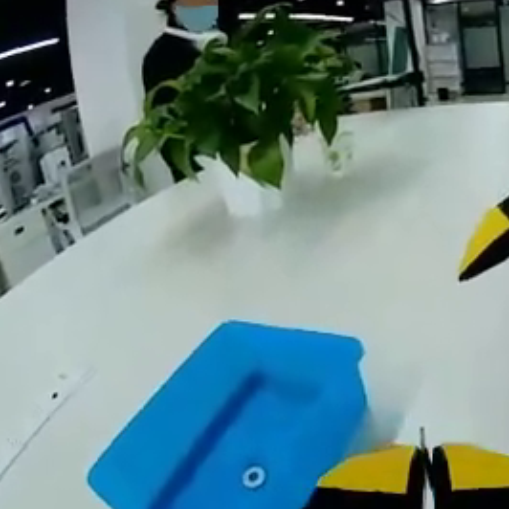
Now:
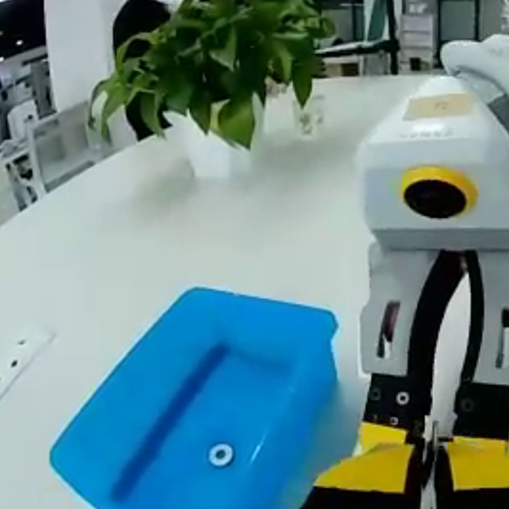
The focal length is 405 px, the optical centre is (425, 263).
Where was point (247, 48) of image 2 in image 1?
[271, 91]
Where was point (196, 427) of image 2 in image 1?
[230, 451]
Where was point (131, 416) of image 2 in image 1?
[168, 441]
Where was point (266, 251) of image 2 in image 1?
[300, 286]
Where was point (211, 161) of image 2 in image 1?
[244, 201]
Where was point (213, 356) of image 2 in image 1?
[246, 386]
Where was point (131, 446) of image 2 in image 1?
[167, 469]
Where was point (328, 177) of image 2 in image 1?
[359, 211]
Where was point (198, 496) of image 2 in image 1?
out of view
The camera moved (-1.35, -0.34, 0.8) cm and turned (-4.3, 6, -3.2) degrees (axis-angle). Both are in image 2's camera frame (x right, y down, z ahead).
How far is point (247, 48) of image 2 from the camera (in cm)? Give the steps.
Match in image 1: (271, 91)
Lens distortion: too large to triangulate
Estimated depth ≈ 45.9 cm
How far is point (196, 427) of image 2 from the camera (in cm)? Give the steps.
Match in image 1: (230, 451)
Lens distortion: too large to triangulate
Estimated depth ≈ 21.3 cm
